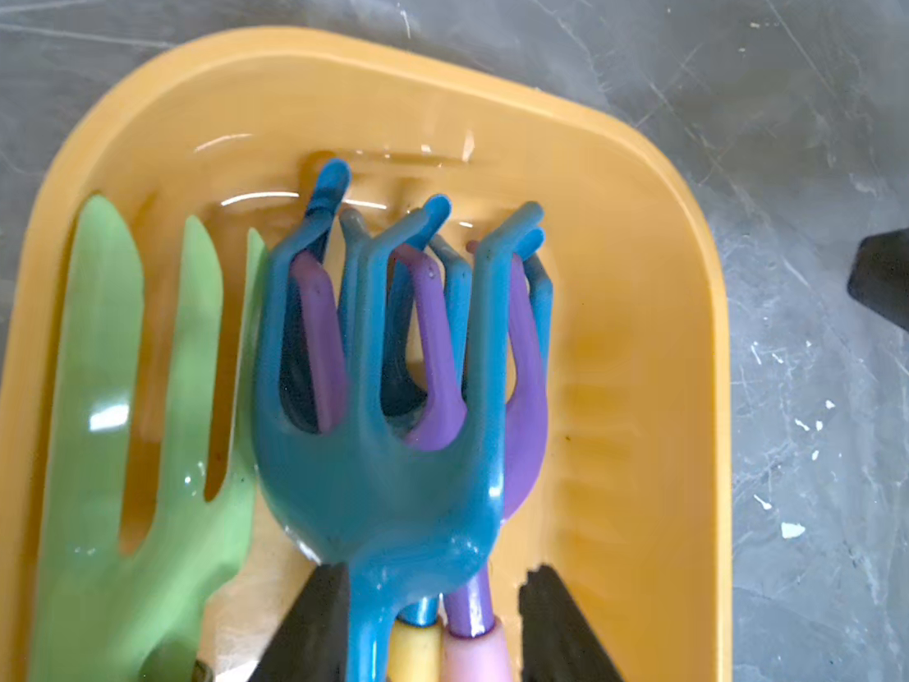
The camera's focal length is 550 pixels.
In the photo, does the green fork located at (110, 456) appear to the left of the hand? yes
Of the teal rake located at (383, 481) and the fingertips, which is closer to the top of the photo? the teal rake located at (383, 481)
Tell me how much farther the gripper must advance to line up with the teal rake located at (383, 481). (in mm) 28mm
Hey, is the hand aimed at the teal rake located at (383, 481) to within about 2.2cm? yes
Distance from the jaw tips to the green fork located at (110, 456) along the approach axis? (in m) 0.015m
